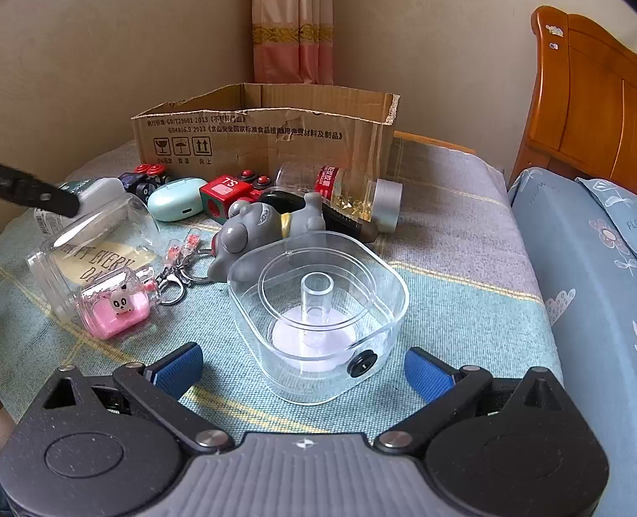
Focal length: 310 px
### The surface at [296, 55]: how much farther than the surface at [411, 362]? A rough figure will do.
63 cm

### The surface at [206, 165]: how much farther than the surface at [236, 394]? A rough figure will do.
15 cm

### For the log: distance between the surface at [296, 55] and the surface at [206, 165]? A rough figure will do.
68 cm

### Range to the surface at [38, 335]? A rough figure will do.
14 cm

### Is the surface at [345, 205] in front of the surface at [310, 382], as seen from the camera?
no

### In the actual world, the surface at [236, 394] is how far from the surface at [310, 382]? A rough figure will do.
4 cm

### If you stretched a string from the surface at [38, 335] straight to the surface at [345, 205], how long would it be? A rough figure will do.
24 cm

